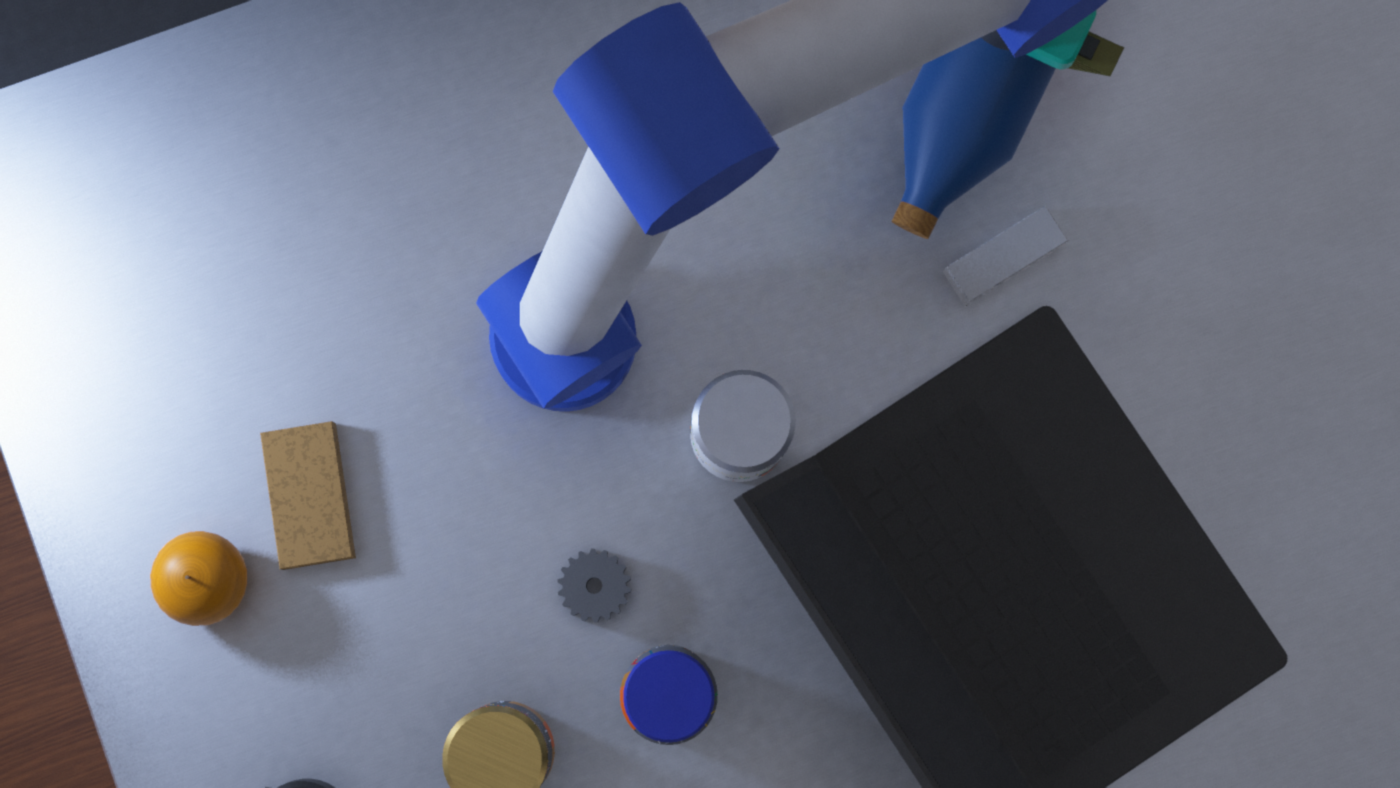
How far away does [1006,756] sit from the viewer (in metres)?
1.652

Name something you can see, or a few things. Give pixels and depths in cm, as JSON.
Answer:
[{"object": "box", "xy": [307, 495], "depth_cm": 166.8}, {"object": "can", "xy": [499, 748], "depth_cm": 156.4}]

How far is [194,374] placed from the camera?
1697mm

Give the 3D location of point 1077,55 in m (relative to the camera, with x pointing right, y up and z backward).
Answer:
(0.258, 0.231, -1.528)

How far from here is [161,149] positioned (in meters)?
1.714

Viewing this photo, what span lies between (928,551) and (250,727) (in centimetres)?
52.5

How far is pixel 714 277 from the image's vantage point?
5.615 feet

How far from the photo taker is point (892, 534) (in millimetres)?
1680

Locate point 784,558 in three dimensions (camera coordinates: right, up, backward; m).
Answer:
(0.056, -0.110, -1.493)

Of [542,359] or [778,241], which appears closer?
[542,359]

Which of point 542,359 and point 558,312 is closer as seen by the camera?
point 558,312

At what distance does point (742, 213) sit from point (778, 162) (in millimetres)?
49

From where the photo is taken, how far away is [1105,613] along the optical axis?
1678 mm

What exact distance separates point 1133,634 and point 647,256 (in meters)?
0.554

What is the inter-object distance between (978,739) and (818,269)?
1.231 ft

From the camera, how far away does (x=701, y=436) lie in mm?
1588

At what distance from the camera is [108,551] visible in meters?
1.682
